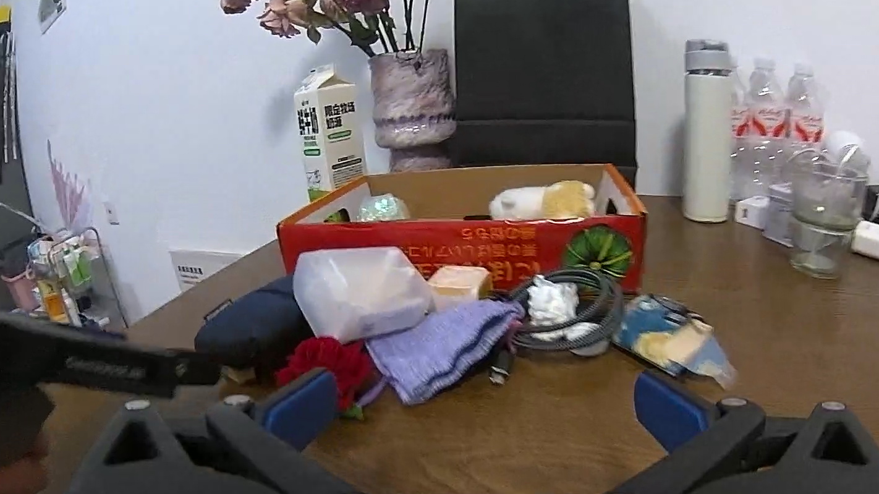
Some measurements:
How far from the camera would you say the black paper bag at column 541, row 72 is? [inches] 22.5
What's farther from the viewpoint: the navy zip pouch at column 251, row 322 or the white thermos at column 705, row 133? white thermos
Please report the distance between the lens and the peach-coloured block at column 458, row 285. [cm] 34.4
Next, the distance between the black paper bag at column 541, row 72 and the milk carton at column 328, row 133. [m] 0.304
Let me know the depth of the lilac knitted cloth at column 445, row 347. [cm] 27.9
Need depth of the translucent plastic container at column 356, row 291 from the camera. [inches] 11.4
